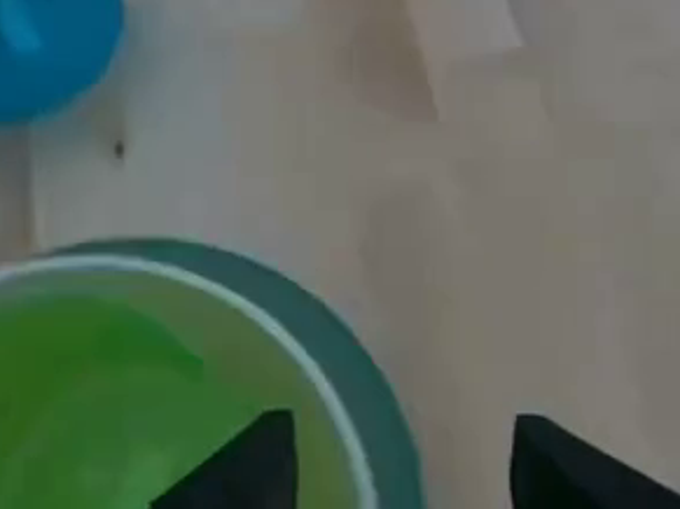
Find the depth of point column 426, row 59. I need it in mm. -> roughly 352 mm
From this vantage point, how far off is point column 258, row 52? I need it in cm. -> roughly 35.5 cm
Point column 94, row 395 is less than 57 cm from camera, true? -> yes
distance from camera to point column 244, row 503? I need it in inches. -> roughly 2.9 in
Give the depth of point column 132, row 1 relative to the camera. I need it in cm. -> roughly 37.0 cm
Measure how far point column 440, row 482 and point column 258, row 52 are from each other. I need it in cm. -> roughly 20.8 cm
